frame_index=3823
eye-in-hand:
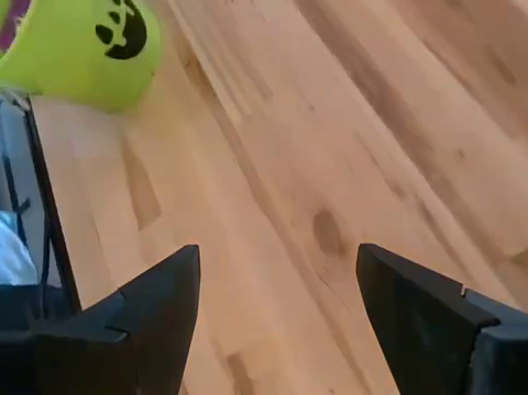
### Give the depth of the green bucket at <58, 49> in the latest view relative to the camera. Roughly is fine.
about 25cm

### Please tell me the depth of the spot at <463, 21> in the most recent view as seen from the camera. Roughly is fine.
about 20cm

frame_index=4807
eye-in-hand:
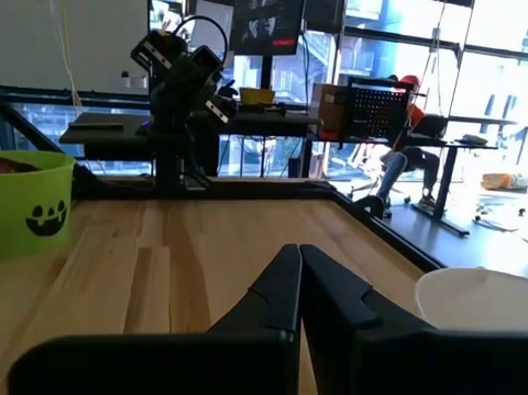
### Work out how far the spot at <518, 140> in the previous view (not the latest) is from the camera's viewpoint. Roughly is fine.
about 18cm

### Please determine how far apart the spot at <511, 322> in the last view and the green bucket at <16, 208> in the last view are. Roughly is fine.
about 54cm

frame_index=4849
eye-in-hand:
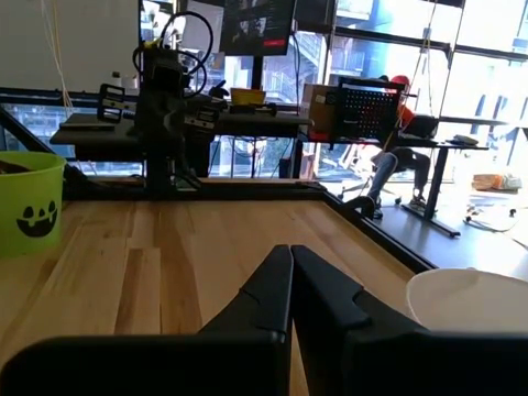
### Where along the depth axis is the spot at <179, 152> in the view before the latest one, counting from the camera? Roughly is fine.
about 72cm

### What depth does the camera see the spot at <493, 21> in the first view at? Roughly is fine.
about 20cm

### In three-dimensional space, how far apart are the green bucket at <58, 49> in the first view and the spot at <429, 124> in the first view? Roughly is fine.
about 26cm

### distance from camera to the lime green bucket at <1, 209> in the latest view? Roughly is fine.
about 44cm

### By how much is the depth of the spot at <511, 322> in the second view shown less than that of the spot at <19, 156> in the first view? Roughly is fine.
184cm

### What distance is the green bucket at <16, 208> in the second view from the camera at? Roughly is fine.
about 45cm

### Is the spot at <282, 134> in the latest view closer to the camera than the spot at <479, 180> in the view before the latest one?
yes

